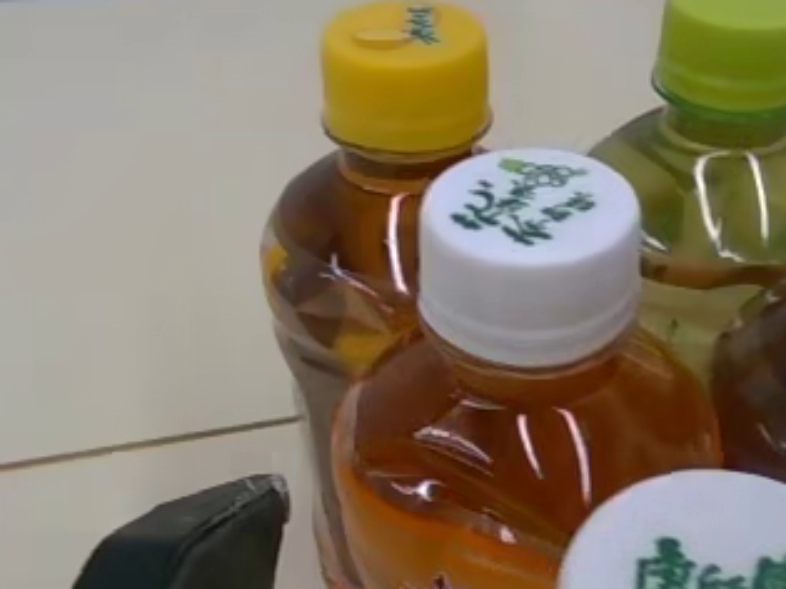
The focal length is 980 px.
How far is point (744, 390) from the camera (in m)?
0.161
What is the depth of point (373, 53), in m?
0.166
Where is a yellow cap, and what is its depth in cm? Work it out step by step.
Pixel: (402, 61)
Endpoints: (323, 76), (487, 76)
Apparent span = 487 − 323 = 164 px
Physical span ≈ 2.9 cm
Depth = focal length × physical span / apparent span = 980 × 2.9 / 164 = 17.3 cm
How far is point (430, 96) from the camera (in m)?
0.167
